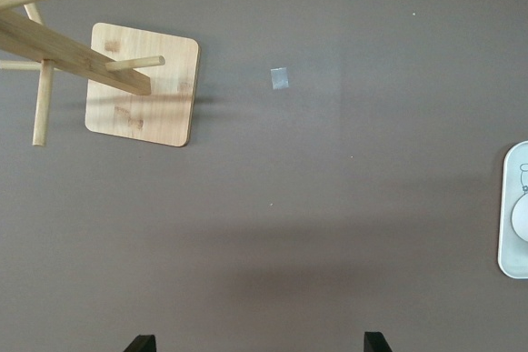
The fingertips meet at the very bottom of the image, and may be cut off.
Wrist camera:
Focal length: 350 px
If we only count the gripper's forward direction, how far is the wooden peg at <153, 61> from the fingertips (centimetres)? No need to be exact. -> 24
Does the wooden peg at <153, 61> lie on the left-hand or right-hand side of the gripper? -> left
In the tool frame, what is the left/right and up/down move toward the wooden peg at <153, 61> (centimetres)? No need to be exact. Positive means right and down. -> [-13, -20]
